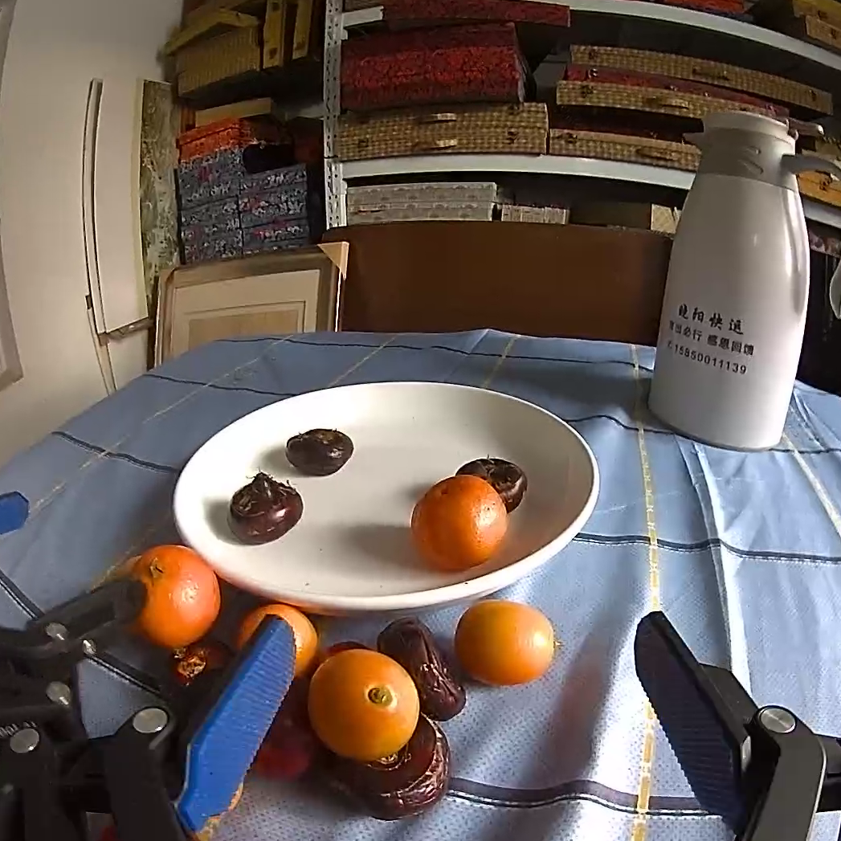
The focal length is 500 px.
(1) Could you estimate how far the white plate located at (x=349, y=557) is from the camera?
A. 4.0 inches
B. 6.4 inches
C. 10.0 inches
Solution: C
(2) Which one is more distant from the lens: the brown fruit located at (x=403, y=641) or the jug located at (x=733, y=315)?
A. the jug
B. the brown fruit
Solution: A
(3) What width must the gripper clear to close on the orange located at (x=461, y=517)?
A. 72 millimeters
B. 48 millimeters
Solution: B
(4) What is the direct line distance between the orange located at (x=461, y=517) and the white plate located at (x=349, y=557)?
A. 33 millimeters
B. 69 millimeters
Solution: B
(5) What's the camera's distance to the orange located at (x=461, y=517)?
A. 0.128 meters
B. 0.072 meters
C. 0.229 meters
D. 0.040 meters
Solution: C
